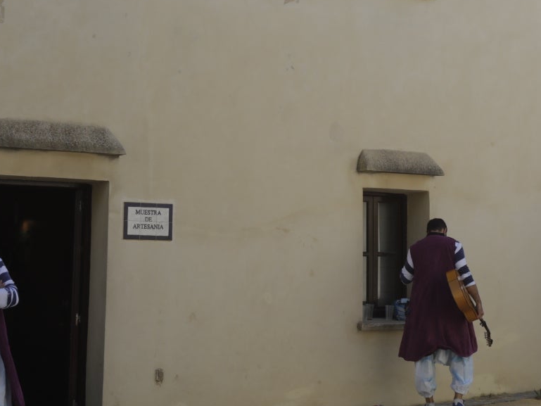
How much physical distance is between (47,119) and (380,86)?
11.7 feet

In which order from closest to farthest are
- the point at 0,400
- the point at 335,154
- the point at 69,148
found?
1. the point at 0,400
2. the point at 69,148
3. the point at 335,154

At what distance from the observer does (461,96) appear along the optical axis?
40.4ft

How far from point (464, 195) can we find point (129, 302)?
13.1ft

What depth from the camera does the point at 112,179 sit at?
9.96 metres

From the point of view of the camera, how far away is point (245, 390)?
423 inches

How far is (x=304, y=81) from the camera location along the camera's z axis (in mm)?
11161

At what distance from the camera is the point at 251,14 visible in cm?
1083

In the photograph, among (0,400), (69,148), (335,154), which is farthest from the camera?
(335,154)

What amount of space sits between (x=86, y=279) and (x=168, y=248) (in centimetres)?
74

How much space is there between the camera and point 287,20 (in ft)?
36.3

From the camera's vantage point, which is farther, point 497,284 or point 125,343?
point 497,284

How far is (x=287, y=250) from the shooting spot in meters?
11.0

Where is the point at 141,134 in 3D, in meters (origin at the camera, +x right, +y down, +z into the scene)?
(-1.09, -0.58, 10.18)

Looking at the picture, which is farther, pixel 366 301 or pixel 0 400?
pixel 366 301

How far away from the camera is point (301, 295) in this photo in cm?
1111

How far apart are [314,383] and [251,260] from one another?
4.46 feet

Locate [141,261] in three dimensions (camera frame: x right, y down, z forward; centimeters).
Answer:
(-109, 49, 1013)

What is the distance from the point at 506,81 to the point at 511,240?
1.70 metres

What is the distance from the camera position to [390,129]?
11.8m

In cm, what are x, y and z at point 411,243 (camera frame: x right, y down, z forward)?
(143, 41, 1210)

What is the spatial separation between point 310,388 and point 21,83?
3908 millimetres

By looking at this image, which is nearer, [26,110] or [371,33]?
[26,110]
